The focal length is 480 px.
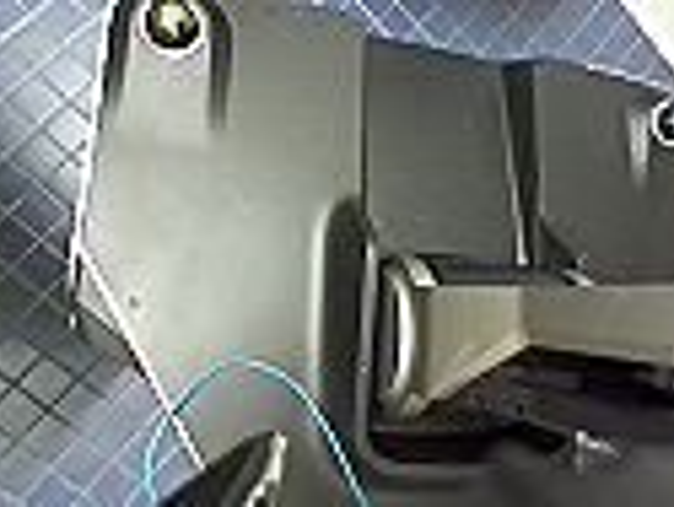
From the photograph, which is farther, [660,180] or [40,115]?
[40,115]

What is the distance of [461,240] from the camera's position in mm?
470

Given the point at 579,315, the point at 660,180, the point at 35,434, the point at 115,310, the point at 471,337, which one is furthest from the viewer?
the point at 35,434

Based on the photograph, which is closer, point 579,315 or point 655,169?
point 579,315

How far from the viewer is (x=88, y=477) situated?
616 millimetres

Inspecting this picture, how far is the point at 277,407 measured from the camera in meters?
0.367

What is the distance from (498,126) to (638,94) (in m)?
0.167

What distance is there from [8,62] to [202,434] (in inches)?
22.22

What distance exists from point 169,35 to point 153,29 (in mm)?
13

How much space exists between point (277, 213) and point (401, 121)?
0.573ft

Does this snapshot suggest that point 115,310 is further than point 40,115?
No

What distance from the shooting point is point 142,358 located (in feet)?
1.158

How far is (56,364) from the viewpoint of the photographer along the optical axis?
2.021 feet

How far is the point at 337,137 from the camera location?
0.428 metres

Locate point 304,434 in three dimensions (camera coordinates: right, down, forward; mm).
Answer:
(-25, 139, 367)

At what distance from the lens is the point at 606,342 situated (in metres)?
0.202

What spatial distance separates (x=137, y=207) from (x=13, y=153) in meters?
0.365

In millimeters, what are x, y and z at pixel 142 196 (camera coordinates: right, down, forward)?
(-150, -43, 377)

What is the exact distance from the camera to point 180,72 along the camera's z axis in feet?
1.305

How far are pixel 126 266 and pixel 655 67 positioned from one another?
98.0 cm

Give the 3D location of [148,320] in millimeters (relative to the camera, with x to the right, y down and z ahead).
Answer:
(-140, 50, 361)

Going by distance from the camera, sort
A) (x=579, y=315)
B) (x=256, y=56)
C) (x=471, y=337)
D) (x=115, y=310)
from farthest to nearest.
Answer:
1. (x=256, y=56)
2. (x=115, y=310)
3. (x=471, y=337)
4. (x=579, y=315)

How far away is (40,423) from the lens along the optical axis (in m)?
0.607
